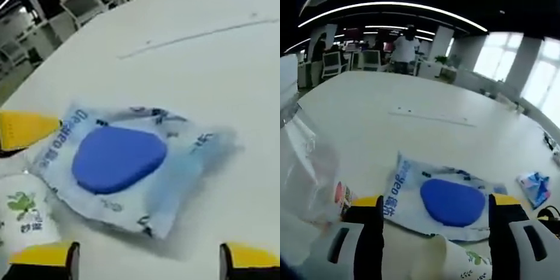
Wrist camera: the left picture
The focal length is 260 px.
<question>closer to camera: pixel (255, 15) or pixel (21, 43)? Reply in plain English.</question>
<answer>Depth-wise, of pixel (255, 15) and pixel (21, 43), the nearer is pixel (255, 15).</answer>
<question>Distance from camera: which is greater, pixel (256, 151) or pixel (109, 43)? Reply in plain English.</question>
<answer>Seen from the camera, of pixel (256, 151) and pixel (109, 43) the further one is pixel (109, 43).</answer>
<question>How far is pixel (69, 4) from where the picture was taken? Reply in plain English.</question>
<answer>In camera coordinates, pixel (69, 4) has a depth of 264.0 centimetres.</answer>
<question>Relative to the camera, is pixel (23, 12) nearer than pixel (33, 234)? Return a boolean.</question>
<answer>false</answer>
